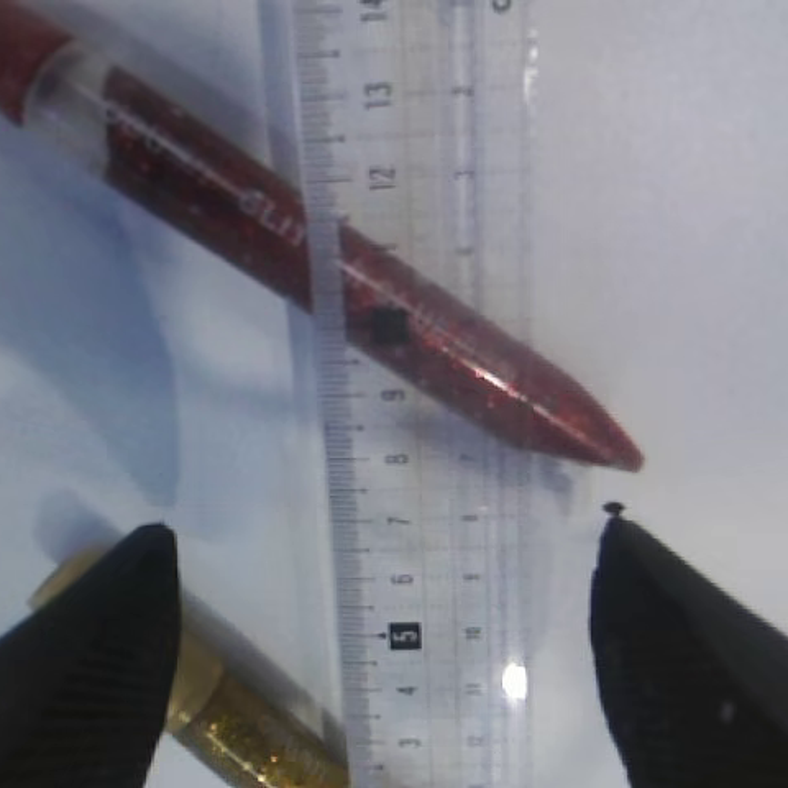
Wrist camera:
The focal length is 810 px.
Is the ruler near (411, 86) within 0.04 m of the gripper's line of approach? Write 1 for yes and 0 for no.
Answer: 0
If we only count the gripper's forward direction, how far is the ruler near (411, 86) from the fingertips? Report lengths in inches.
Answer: 0.5 in
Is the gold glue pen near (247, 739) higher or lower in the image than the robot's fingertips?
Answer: lower
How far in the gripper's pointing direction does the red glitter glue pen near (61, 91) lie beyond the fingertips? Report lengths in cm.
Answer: 0.8 cm
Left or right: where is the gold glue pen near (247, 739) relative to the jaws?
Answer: left
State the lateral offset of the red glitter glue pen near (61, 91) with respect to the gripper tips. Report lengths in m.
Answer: 0.041 m left
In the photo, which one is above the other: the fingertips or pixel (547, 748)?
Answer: the fingertips
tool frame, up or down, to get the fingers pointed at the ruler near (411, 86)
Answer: up
